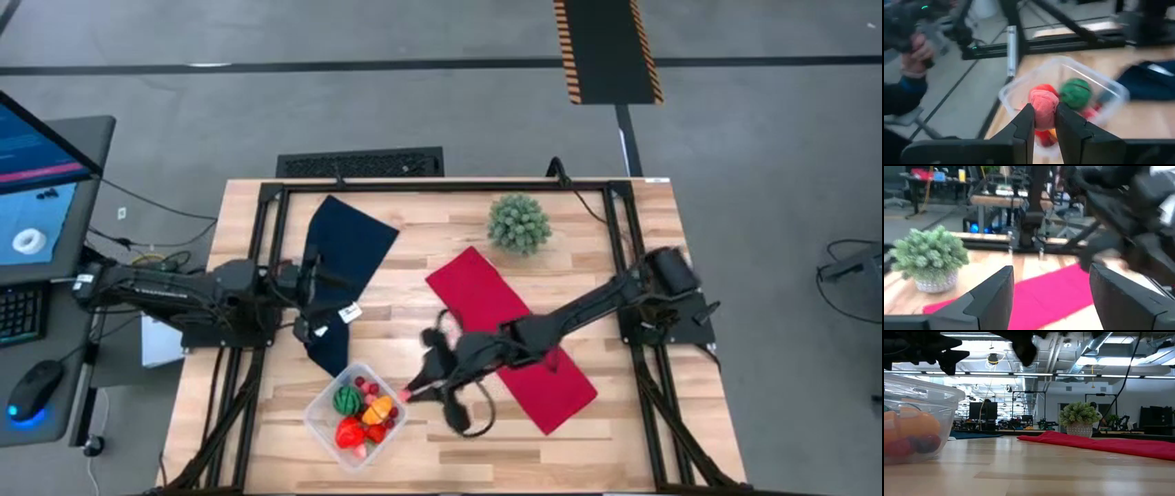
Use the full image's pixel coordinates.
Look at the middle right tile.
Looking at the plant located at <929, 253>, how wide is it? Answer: about 5.5 inches
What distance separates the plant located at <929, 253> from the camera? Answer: about 16.6 inches
